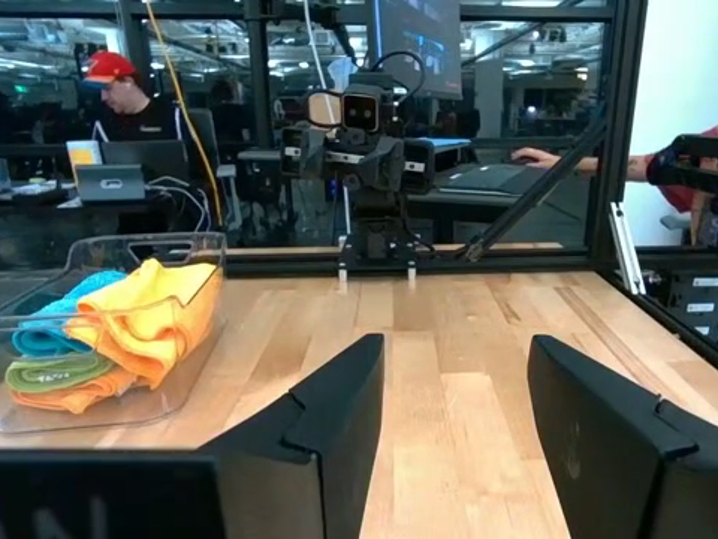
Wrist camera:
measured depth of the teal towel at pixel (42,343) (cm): 39.2
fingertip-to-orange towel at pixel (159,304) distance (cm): 36.5
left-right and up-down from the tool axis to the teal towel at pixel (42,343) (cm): left 31.7; down 13.1
